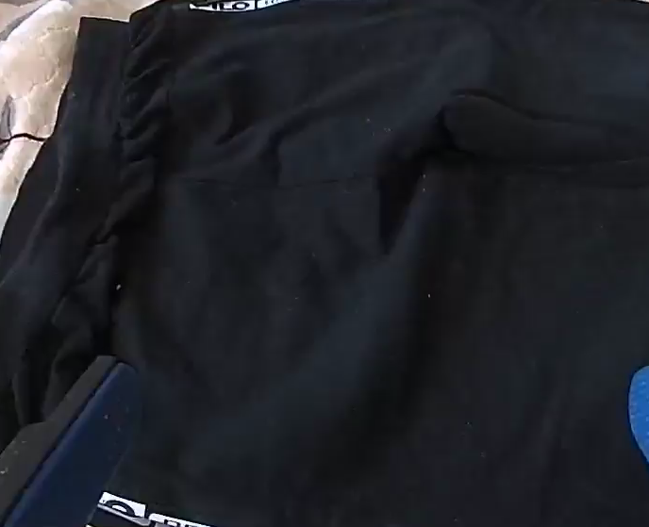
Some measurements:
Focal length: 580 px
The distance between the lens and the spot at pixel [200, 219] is 281 millimetres.
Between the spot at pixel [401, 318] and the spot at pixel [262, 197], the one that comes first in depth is the spot at pixel [401, 318].
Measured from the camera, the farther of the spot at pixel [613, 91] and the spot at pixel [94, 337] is the spot at pixel [613, 91].
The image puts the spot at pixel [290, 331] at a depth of 250 millimetres.
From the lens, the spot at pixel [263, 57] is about 335 millimetres away.
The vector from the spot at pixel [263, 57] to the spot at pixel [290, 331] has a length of 177 millimetres.
